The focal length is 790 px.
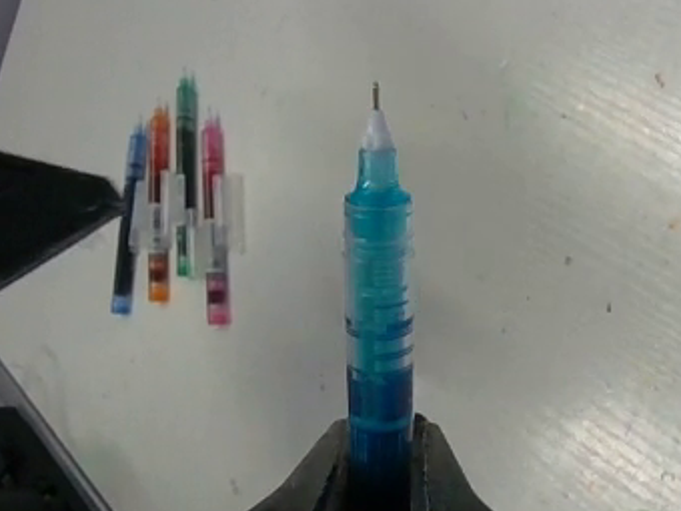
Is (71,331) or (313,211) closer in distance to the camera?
(313,211)

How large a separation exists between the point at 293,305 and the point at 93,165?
21.4 cm

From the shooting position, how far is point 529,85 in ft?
1.094

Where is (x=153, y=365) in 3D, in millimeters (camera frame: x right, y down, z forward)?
(-113, 67, 485)

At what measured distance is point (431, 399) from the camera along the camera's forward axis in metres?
0.347

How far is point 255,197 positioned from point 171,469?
0.168 meters

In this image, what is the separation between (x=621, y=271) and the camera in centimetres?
29.6

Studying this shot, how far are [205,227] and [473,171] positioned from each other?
17.7cm

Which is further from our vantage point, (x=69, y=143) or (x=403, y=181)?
(x=69, y=143)

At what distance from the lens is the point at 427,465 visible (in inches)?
4.55

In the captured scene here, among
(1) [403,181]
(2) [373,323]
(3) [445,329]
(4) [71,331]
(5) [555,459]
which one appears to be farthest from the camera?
(4) [71,331]

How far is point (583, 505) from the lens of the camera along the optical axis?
0.963 feet

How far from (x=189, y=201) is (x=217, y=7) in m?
0.113

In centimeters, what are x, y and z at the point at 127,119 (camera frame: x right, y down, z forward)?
(-13.4, -8.5, 52.6)

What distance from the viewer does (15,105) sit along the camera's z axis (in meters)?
0.625

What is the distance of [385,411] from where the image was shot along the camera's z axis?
0.368 feet

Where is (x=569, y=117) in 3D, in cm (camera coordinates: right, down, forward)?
(9.3, -5.6, 31.9)

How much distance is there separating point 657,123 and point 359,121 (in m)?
0.150

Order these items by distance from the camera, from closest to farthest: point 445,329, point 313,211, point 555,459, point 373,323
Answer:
point 373,323 → point 555,459 → point 445,329 → point 313,211

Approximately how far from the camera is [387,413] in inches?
4.41

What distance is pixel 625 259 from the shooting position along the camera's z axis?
0.968 feet

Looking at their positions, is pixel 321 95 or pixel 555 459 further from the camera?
pixel 321 95

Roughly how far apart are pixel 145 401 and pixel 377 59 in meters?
0.248
